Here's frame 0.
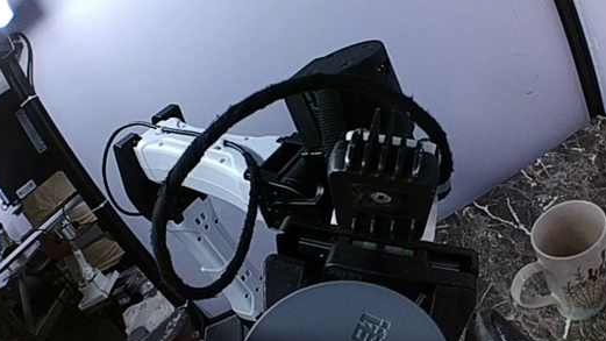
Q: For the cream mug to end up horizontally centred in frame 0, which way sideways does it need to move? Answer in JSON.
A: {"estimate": "left"}
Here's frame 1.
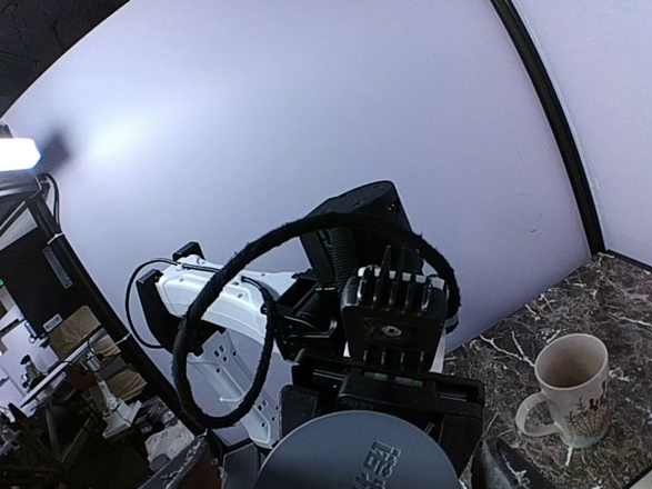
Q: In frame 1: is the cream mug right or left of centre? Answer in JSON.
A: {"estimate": "right"}
